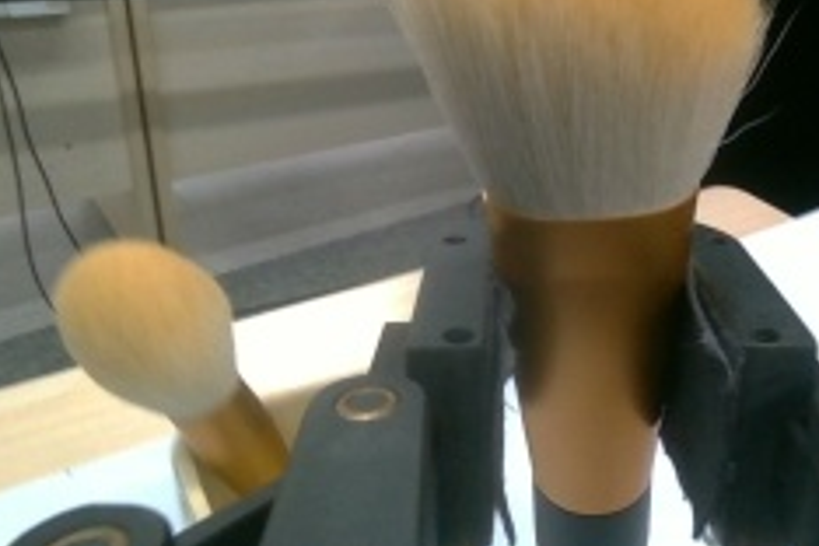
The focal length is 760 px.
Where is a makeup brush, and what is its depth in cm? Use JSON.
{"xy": [145, 313], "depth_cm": 19.9}
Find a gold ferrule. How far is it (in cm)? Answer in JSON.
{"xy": [593, 274], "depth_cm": 8.4}
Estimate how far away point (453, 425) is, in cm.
7.7
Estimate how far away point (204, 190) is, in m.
1.54
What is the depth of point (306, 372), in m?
0.44
